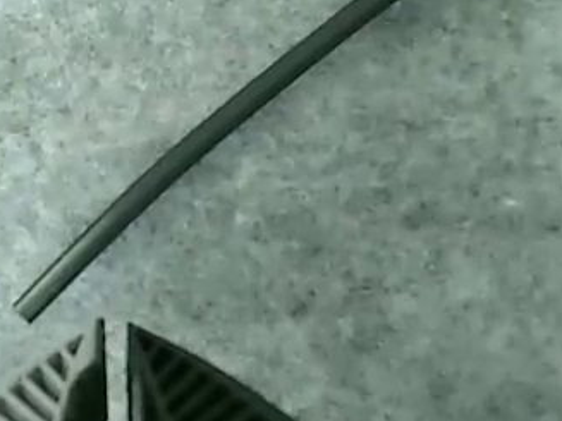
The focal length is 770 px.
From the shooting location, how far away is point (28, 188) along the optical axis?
0.483ft

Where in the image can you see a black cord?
(275, 81)

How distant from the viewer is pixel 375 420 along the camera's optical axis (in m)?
0.150

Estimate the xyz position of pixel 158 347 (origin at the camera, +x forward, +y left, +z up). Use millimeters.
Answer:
(116, 18, -21)

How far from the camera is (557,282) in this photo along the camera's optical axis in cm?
15.4

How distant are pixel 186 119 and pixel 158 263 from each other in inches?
1.13

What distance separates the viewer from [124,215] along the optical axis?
147 mm

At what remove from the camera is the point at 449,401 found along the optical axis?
15.2 centimetres

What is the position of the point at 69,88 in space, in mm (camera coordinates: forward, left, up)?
(149, 41, 24)

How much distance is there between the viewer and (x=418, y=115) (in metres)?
0.154

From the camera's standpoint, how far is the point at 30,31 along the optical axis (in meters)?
0.149

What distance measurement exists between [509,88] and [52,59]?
0.089 meters

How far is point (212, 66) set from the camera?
0.498ft

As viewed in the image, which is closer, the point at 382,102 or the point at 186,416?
the point at 186,416

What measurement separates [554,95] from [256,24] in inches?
2.31

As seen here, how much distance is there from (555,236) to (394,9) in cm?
5.3

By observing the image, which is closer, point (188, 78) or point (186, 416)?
point (186, 416)
